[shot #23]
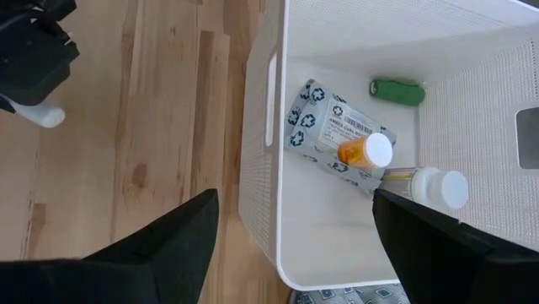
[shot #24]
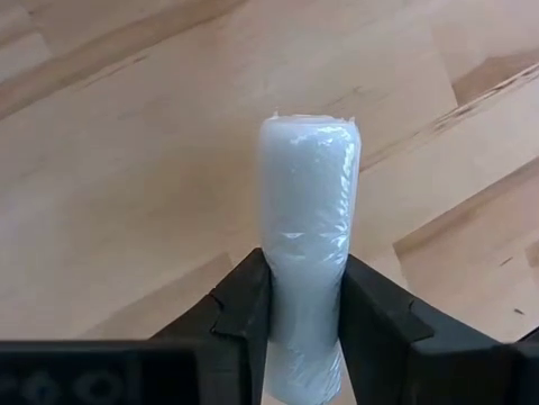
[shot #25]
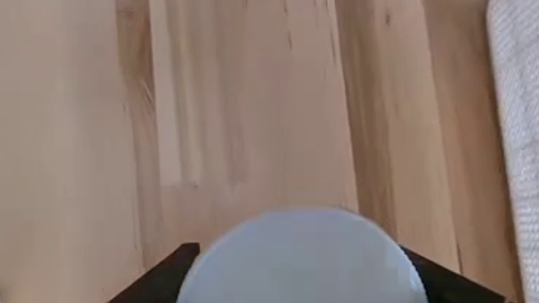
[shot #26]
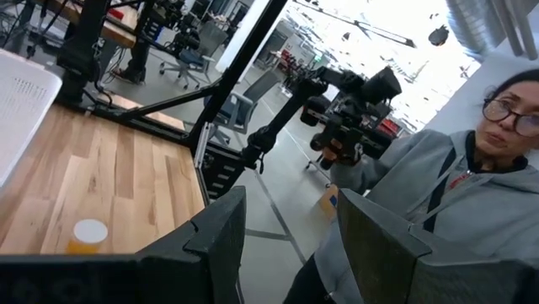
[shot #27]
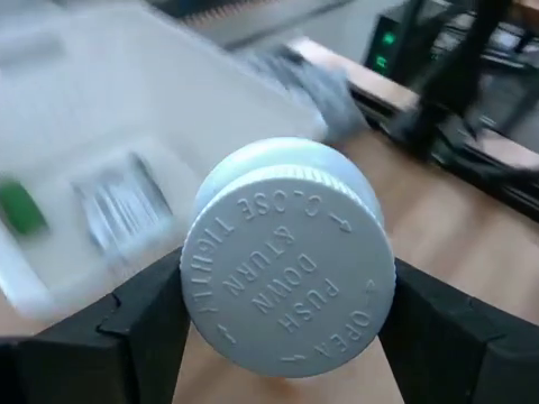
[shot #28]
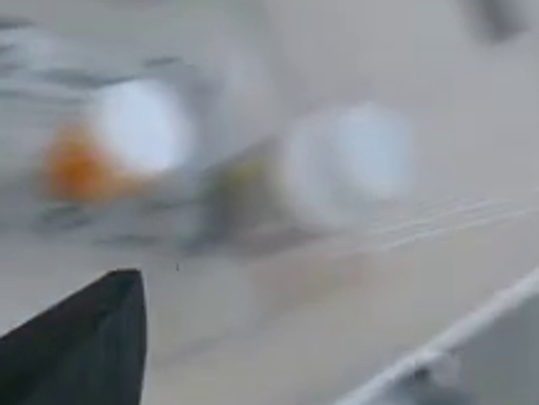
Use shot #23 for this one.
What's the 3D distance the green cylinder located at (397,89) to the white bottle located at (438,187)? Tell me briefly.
The green cylinder located at (397,89) and the white bottle located at (438,187) are 0.202 metres apart.
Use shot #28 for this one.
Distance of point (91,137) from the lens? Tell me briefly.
Along the camera's viewing axis, point (91,137) is 0.349 metres out.
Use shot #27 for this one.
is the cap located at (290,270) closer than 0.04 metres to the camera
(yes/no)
No.
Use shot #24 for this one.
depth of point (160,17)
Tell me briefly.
Point (160,17) has a depth from the camera of 0.135 metres.
